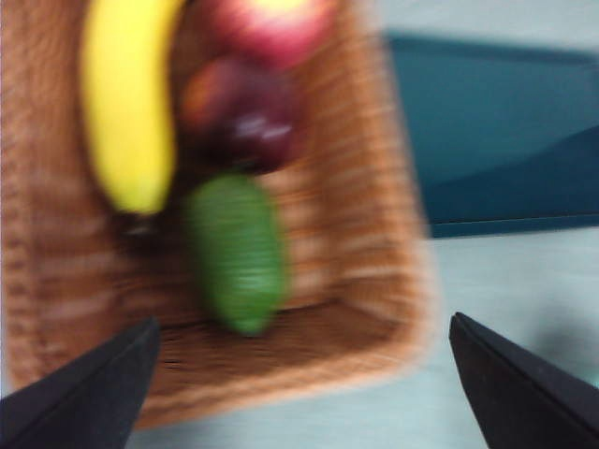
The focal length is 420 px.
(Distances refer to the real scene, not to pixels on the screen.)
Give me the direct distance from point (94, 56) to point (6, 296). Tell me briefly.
Just about 12.4 cm.
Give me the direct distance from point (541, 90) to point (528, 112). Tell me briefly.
Just about 2.9 cm.
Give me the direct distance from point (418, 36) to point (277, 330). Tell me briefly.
Just about 25.7 cm.
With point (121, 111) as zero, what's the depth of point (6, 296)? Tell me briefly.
-3.7 cm, approximately.
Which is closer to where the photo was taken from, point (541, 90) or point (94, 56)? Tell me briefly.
Closer: point (94, 56)
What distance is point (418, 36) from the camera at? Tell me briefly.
34.1 cm from the camera.
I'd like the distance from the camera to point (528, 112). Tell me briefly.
Roughly 35.6 cm from the viewpoint.
